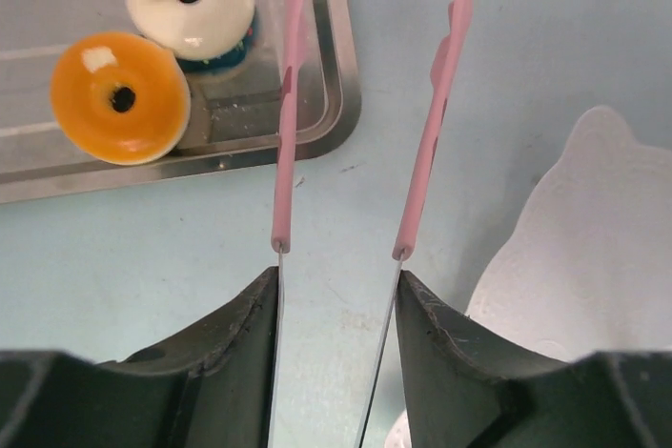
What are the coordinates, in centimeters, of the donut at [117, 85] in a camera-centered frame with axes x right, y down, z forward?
(-12.1, -7.6, 21.5)

